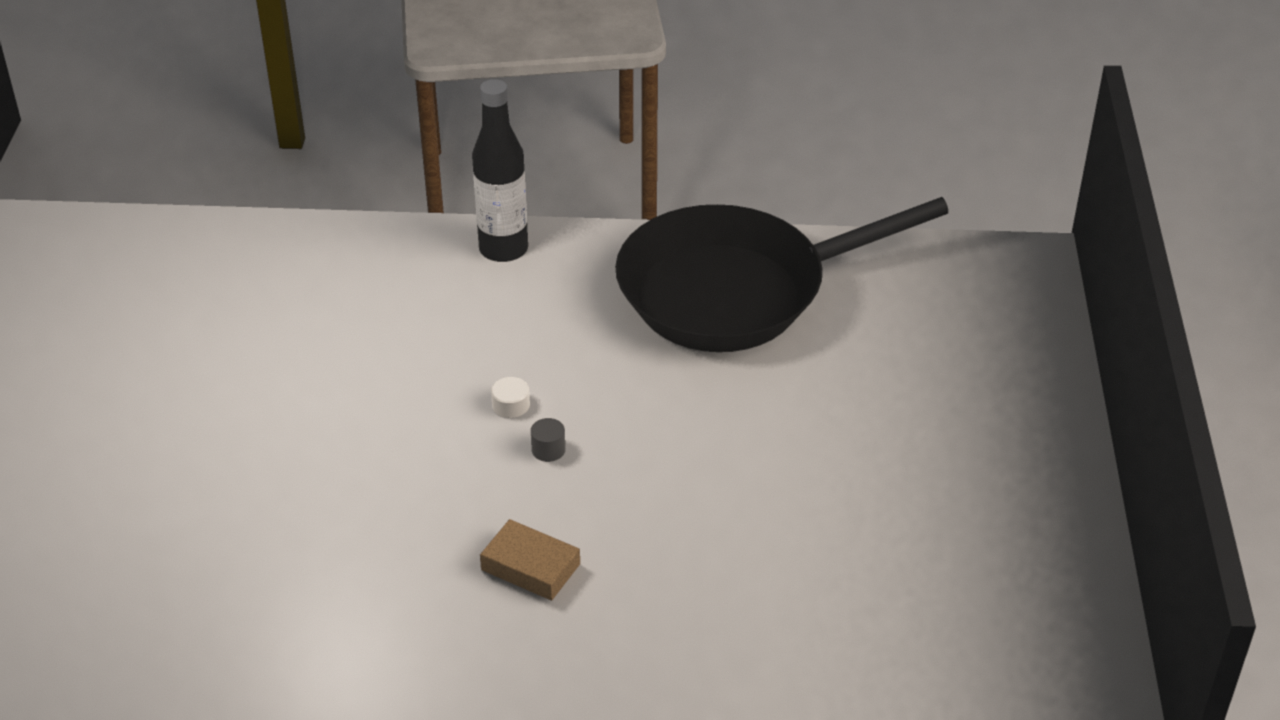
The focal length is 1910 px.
Distance from the bottle at (499, 180) to the cylinder at (548, 439)?
Answer:
~35cm
I'd like the distance from the camera to the bottle at (499, 180).
Answer:
~220cm
Find the depth of the box at (530, 559).
Answer:
~190cm
Depth estimate for the cylinder at (548, 439), please.
Answer:
~202cm
Which one is farther, camera-wise: the surface at (755, 324) or the surface at (802, 216)?
Answer:
The surface at (802, 216)
Which is farther away in this picture, the surface at (221, 406) or the surface at (1008, 30)?
Answer:
The surface at (1008, 30)
